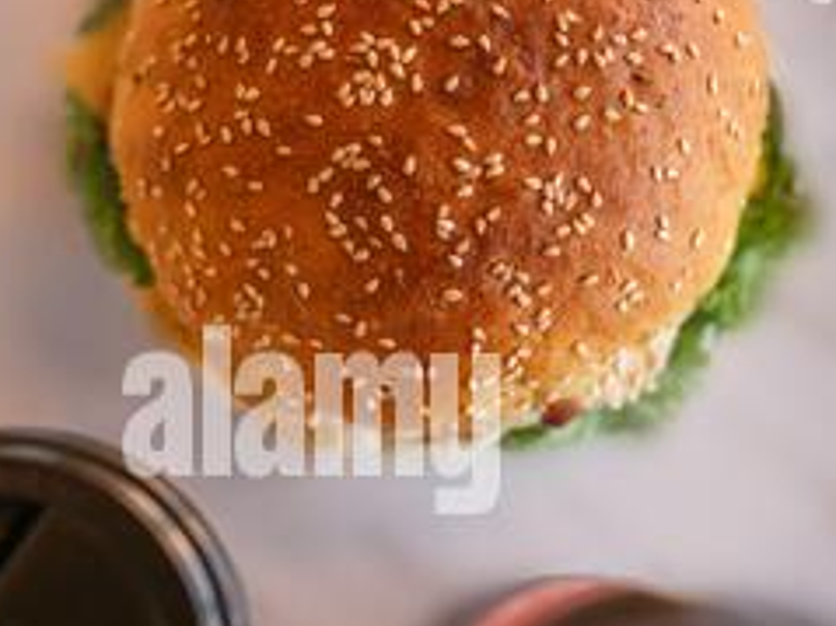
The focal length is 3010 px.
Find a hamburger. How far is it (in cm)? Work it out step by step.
Location: (442, 106)
Edge pixels: (85, 22), (792, 190)
Size in the image = sqrt((792 - 85)^2 + (190 - 22)^2) = 727 px
True size: about 11.8 cm
Depth = focal length * true size / size in the image = 3010 * 11.8 / 727 = 48.9 cm
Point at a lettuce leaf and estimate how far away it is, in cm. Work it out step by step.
Location: (715, 309)
Edge pixels: (554, 445), (795, 169)
Size in the image = sqrt((795 - 554)^2 + (445 - 169)^2) = 366 px
True size: about 6.6 cm
Depth = focal length * true size / size in the image = 3010 * 6.6 / 366 = 54.3 cm
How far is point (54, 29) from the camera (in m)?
0.558
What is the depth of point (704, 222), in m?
0.497
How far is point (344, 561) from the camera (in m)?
0.555
